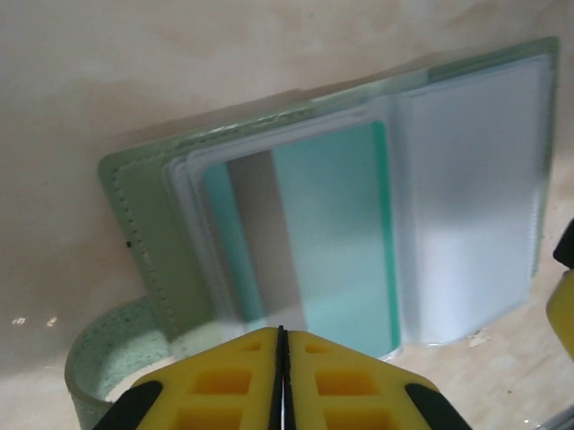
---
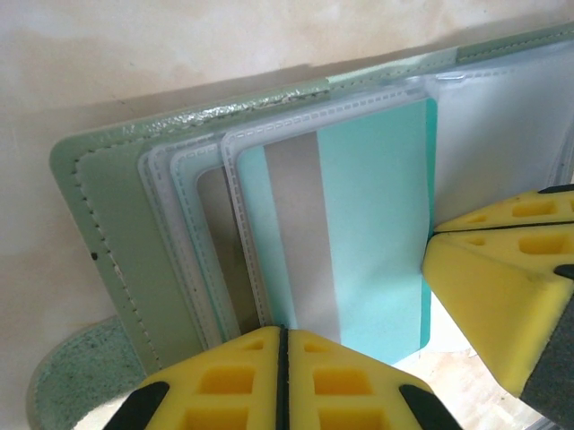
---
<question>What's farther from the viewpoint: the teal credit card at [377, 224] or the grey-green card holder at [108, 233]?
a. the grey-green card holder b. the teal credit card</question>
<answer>b</answer>
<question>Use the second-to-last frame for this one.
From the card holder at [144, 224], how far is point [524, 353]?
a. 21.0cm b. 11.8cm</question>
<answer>a</answer>
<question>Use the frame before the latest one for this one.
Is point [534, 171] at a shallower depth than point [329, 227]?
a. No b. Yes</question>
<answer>a</answer>
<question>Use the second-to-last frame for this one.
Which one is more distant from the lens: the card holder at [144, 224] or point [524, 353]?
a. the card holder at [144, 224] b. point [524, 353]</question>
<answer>b</answer>
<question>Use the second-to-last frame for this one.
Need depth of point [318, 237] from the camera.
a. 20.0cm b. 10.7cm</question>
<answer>b</answer>
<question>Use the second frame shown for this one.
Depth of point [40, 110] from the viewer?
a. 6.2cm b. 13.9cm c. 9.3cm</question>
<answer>a</answer>
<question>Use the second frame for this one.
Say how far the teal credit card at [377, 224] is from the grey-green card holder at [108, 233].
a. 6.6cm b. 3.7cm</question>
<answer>a</answer>
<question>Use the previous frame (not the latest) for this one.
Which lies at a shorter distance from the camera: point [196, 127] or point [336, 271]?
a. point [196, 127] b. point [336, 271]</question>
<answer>a</answer>
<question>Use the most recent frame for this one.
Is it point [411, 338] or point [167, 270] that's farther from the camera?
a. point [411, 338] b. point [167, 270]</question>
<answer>a</answer>
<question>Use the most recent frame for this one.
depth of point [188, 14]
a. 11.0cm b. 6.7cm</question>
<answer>b</answer>
